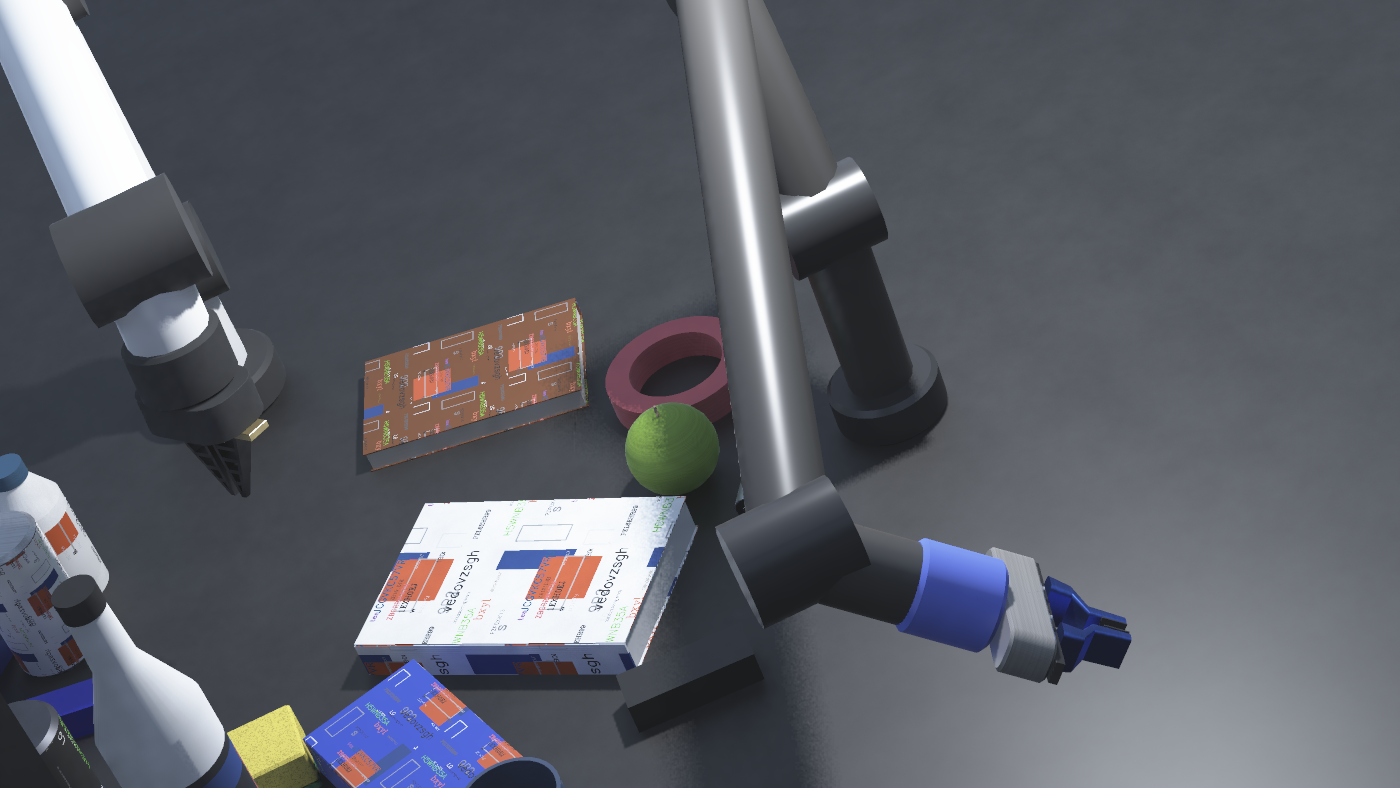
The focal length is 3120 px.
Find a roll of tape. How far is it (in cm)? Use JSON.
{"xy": [662, 353], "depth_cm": 245.2}
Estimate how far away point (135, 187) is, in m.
2.170
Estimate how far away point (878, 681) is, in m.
2.109
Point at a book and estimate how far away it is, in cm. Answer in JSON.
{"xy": [474, 385], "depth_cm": 248.7}
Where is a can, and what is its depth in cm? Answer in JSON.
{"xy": [31, 599], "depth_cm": 234.9}
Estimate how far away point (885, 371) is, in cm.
227.3
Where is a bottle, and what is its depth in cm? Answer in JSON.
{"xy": [145, 705], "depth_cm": 198.6}
